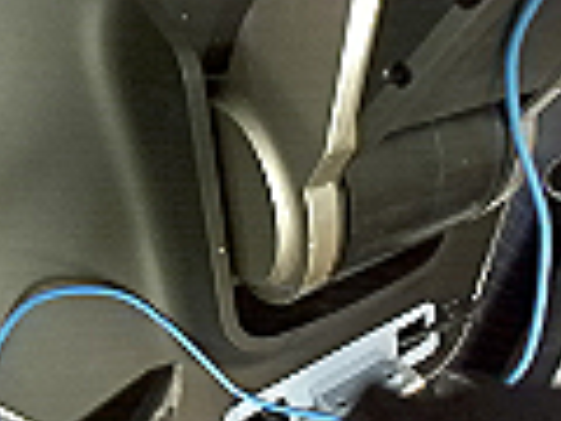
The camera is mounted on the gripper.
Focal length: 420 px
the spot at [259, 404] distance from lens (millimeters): 296
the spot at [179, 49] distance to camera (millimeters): 200
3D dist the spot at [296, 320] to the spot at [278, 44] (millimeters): 182
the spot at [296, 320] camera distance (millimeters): 287
